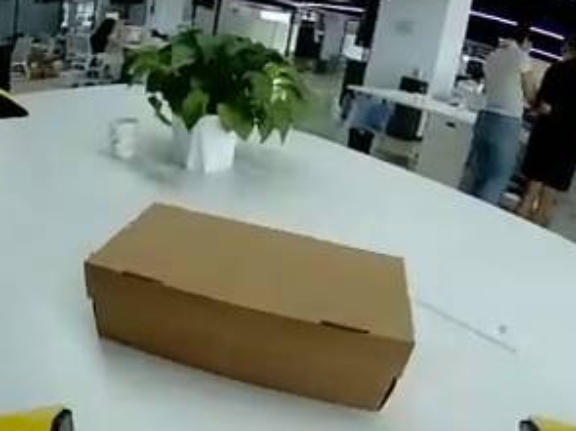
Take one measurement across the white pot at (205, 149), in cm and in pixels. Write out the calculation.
Physical span ≈ 13.5 cm
Opposite edges: (174, 147), (236, 142)
Span in pixels = √((236 − 174)² + (147 − 142)²) = 62 px
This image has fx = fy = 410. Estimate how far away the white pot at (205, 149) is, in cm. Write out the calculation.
Distance from the camera = focal length × physical span / span in pixels = 410 × 13.5 / 62 = 89.3 cm
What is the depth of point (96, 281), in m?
0.347
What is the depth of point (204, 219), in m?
0.454
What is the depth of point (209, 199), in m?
0.731
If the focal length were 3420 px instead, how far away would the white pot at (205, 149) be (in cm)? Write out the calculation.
Distance from the camera = focal length × physical span / span in pixels = 3420 × 13.5 / 62 = 744.7 cm
